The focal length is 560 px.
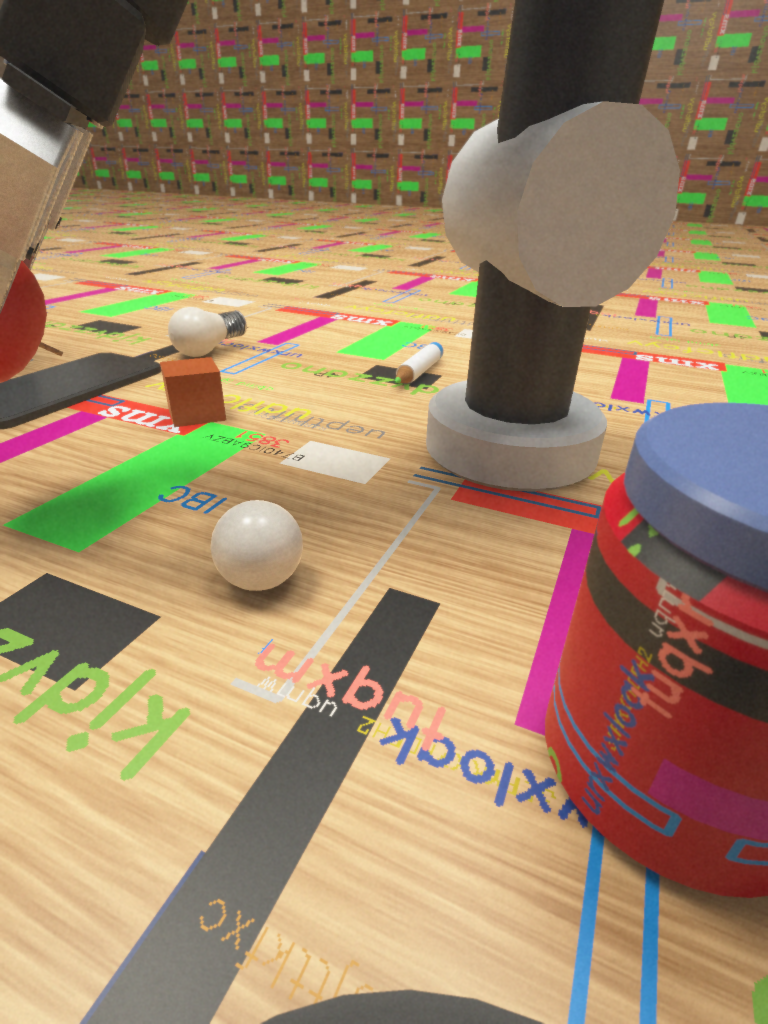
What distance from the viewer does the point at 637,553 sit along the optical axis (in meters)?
0.125

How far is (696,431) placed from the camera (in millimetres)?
136

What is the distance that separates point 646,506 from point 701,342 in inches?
25.22

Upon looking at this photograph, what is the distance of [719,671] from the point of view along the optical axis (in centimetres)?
11.4

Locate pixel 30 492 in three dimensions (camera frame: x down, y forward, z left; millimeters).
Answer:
(-11, 320, 203)

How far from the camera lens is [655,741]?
132 mm

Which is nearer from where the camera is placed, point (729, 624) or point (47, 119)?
point (729, 624)

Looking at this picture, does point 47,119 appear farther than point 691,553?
Yes

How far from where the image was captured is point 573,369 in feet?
1.077

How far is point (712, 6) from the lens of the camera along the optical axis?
2.032m

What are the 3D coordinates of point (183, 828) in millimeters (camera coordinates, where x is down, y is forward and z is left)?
(91, 161, 58)

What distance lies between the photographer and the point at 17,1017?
12.5cm

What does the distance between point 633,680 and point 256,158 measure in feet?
11.567

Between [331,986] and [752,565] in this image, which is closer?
[752,565]

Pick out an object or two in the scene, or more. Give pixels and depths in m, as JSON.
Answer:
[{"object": "ball", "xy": [256, 545], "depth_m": 0.228}, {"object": "marker", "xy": [419, 363], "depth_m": 0.500}]

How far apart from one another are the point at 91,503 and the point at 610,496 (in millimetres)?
278

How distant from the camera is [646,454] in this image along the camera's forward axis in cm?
12.6
